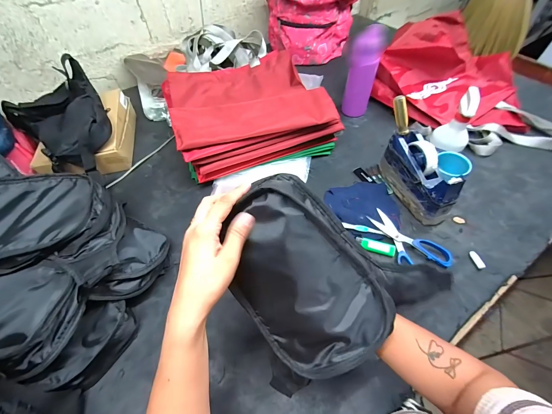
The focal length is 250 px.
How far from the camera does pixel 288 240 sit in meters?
0.28

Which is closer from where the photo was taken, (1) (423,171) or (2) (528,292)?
(1) (423,171)

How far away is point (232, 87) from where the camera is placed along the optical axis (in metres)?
0.76

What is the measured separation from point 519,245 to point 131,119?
41.39 inches

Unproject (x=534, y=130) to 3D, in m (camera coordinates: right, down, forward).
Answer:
(0.766, -0.228, 0.742)

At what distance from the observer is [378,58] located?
0.68 metres

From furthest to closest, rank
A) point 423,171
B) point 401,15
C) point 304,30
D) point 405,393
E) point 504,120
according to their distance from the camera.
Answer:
point 401,15 → point 304,30 → point 504,120 → point 423,171 → point 405,393

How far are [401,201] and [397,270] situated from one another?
11.91 inches

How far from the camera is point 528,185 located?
0.60 m

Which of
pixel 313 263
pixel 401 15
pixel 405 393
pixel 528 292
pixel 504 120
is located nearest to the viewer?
pixel 313 263

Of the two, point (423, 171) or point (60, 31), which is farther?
point (60, 31)

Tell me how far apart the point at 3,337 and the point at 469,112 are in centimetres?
91.1

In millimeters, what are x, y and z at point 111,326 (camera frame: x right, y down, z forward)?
(-270, 195, 409)

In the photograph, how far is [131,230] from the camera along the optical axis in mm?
515

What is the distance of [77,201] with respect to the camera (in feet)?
1.53

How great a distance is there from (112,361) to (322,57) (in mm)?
1129

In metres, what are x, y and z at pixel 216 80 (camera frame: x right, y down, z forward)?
(-0.178, -0.378, 0.749)

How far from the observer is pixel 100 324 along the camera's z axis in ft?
1.40

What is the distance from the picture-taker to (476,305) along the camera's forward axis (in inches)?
17.84

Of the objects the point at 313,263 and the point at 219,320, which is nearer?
the point at 313,263

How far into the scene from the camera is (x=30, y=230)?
1.397 feet

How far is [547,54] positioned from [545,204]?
4.622ft

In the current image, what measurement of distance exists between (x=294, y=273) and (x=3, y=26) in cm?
110.7
